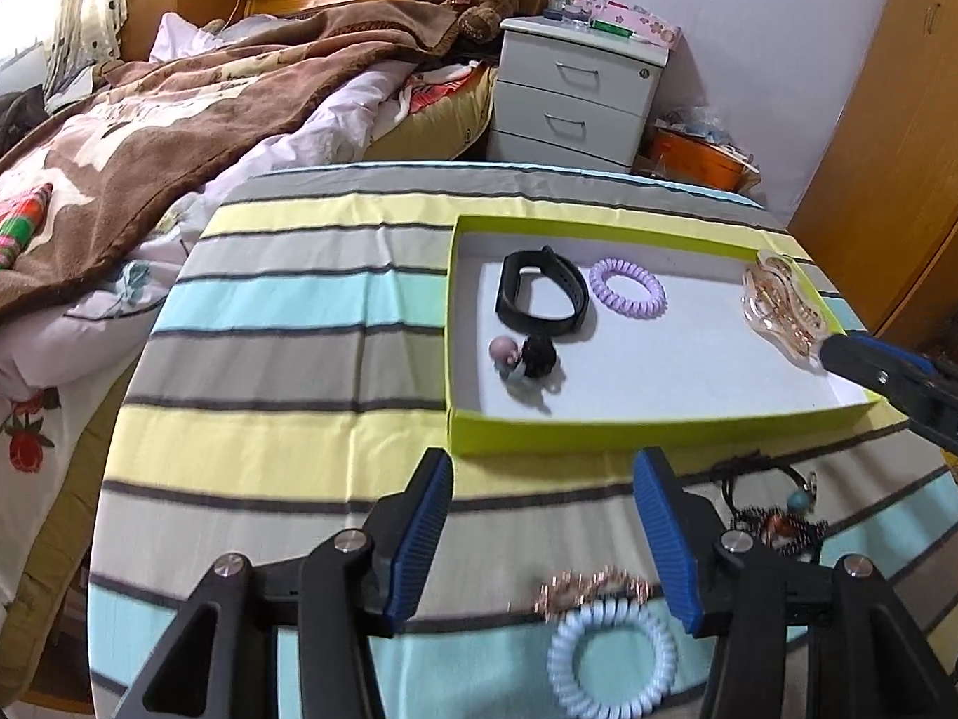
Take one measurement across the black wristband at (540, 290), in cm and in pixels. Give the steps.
True size ≈ 5.3 cm
Edges: (499, 285), (588, 296)
Size in pixels = sqrt((588 - 499)^2 + (296 - 285)^2) = 90 px
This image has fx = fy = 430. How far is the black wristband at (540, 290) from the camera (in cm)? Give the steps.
Distance = focal length * true size / size in pixels = 430 * 5.3 / 90 = 25.3 cm
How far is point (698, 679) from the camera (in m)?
0.133
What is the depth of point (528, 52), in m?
0.851
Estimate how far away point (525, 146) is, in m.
1.035
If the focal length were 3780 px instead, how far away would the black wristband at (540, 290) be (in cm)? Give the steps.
Distance = focal length * true size / size in pixels = 3780 * 5.3 / 90 = 222.6 cm
